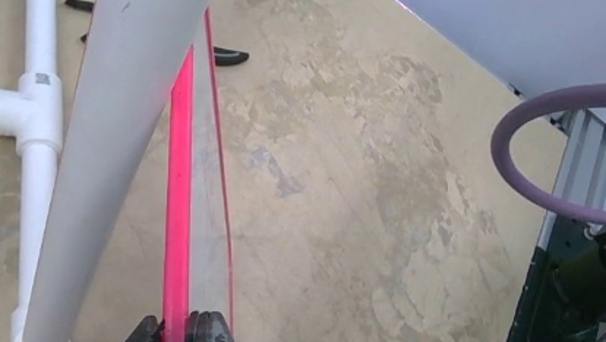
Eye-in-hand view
### How far into the scene is the point at [106, 279], counting from the camera?
(A) 43.7 centimetres (B) 69.0 centimetres
A

### How far into the scene is the point at [350, 309], counting from the camera?
(A) 26.3 centimetres (B) 106.5 centimetres (C) 52.9 centimetres (D) 214.3 centimetres
C

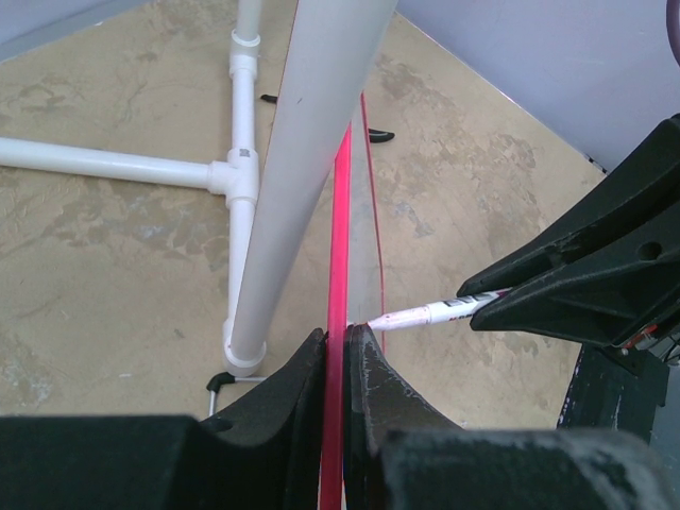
### How far into the scene is the point at [126, 121], counting from the camera?
(A) 28.5 centimetres (B) 50.2 centimetres
B

### How far into the scene is the point at [322, 344], counting from the camera?
(A) 19.9 centimetres (B) 12.4 centimetres (C) 7.7 centimetres
B

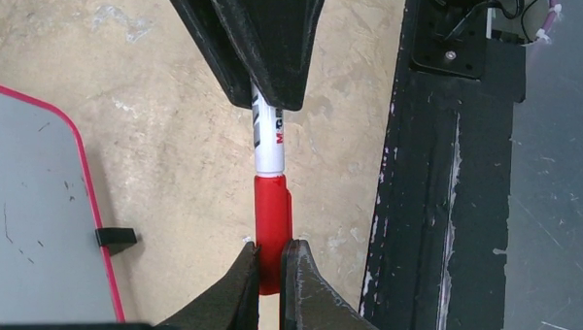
### How far into the scene is the point at [460, 294], counting from the camera?
(A) 65.5 centimetres (B) 135.0 centimetres (C) 31.8 centimetres
C

### How far into the scene is the point at [291, 115], counting from the camera?
(A) 37.4 centimetres (B) 56.0 centimetres
A

